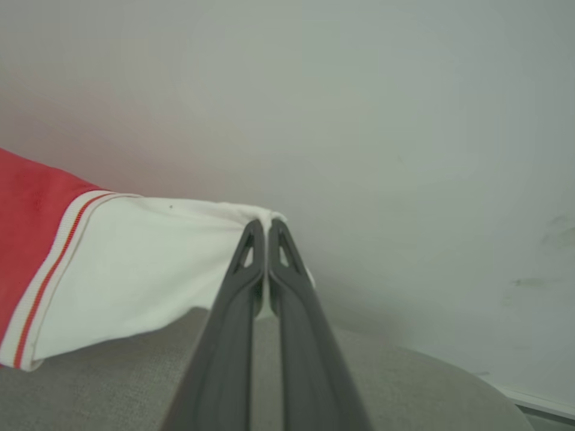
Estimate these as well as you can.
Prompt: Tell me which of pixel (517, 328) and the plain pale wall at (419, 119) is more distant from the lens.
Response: Pixel (517, 328).

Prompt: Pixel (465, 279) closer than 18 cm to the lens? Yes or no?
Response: No.

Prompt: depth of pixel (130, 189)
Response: About 36 cm.

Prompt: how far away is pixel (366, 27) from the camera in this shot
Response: About 23 cm.

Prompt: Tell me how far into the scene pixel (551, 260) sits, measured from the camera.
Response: About 37 cm.

